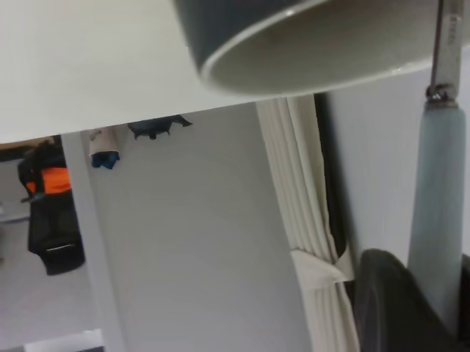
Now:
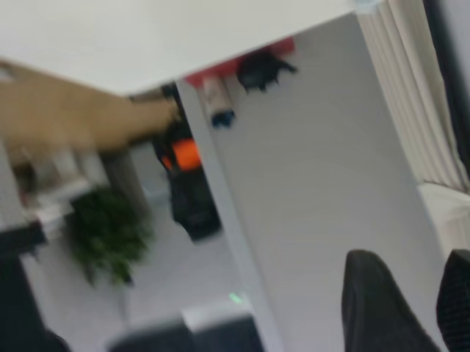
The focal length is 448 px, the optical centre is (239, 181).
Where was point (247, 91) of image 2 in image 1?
[136, 136]
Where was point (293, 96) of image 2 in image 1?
[182, 146]
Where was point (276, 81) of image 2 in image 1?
[167, 132]
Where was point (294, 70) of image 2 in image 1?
[187, 124]
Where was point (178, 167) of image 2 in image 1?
[43, 192]
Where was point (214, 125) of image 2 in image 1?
[95, 164]
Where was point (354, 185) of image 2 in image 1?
[232, 242]
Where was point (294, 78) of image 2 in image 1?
[185, 130]
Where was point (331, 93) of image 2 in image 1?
[220, 150]
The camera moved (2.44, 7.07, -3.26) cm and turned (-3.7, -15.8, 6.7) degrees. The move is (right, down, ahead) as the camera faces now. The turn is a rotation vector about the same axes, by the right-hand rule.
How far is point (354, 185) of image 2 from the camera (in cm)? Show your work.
In image 1: (232, 242)
Lens distortion: small
Without the rotation = (232, 242) rotated by (3.7, 15.8, -6.7) degrees = (363, 207)
Shift in y = 207 − 185 = 22 px
Pixels from centre = 207 − 181 = 26 px
Depth = (focal length × move down − pixels from centre × move ahead) ÷ shift = (448 × 7.07 − 26 × (-3.26)) ÷ 22 = (3167.36 − (-84.76)) ÷ 22 = 3252.12 ÷ 22 = 147.8 cm
